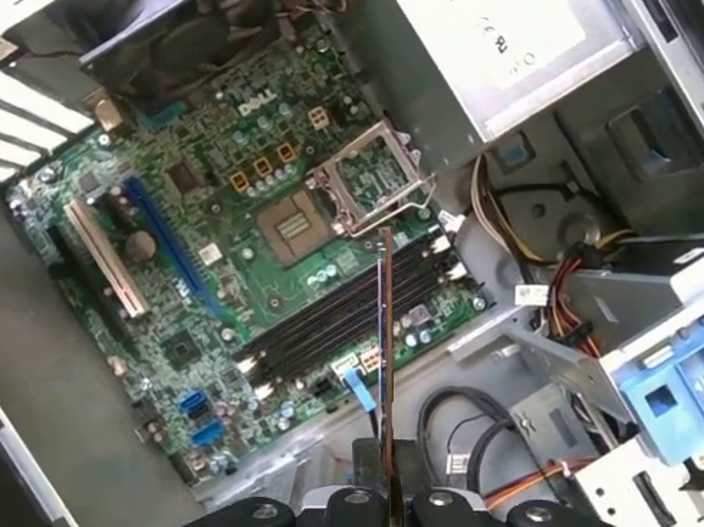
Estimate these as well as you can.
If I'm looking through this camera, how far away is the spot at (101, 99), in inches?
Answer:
about 14.1 inches
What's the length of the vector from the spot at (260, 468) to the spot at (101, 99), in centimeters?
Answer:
about 27.2 centimeters
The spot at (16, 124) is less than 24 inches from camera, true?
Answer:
yes
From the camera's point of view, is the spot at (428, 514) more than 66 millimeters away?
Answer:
yes
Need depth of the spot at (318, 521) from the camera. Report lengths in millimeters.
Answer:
about 111 millimeters
